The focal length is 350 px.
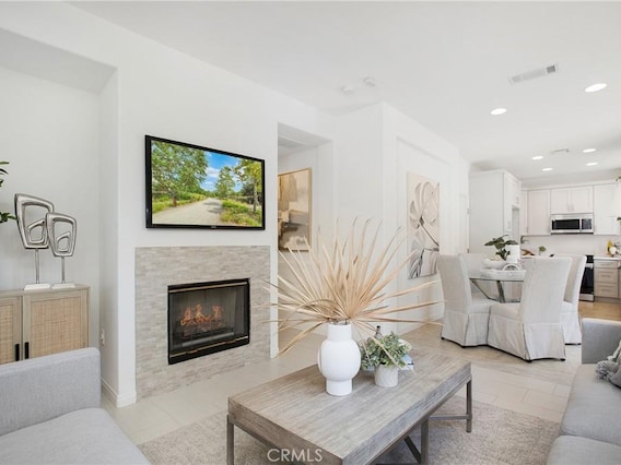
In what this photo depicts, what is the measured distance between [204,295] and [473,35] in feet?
9.90

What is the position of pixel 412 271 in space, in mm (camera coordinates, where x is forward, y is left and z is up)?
(4736, -1348, -515)

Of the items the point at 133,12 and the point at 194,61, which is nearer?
the point at 133,12

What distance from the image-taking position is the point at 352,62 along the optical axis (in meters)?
3.18

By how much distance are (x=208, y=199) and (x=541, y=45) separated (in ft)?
9.93

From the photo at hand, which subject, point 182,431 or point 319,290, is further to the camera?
point 182,431

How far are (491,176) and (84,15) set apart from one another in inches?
271

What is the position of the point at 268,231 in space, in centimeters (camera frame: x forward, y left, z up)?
(355, 43, 1)

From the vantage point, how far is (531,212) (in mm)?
8353

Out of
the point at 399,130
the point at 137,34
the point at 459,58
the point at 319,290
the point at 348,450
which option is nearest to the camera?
the point at 348,450

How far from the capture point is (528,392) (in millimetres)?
2791

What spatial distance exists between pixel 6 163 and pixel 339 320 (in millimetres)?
2397

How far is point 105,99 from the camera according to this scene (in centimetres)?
275

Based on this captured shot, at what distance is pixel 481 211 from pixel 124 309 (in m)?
6.70

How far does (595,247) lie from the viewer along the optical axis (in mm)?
7731

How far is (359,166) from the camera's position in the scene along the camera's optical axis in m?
4.30

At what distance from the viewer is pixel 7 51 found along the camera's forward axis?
7.49 ft

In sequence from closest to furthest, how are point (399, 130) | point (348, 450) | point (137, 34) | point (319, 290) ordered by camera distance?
point (348, 450) < point (319, 290) < point (137, 34) < point (399, 130)

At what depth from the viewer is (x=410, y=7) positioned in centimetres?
243

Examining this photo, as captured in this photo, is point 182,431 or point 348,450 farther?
point 182,431

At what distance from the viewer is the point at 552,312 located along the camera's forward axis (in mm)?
3525

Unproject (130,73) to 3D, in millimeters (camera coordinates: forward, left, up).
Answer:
(2586, 1350, 1192)

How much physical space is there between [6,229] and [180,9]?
202 centimetres
